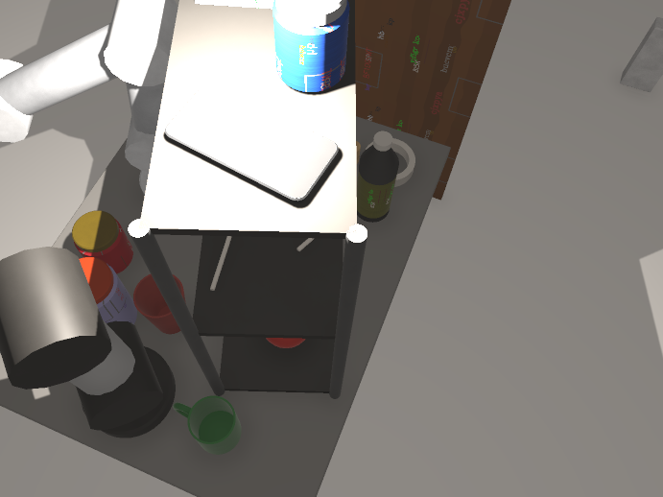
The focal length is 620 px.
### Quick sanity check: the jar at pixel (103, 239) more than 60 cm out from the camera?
yes

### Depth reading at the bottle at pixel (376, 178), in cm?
102.9 cm

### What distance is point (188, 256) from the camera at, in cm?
111.0 cm

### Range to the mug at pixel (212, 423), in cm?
97.2 cm

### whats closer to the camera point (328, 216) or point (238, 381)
point (328, 216)

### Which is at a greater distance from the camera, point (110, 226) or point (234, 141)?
point (110, 226)

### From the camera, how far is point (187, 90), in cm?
60.0 cm

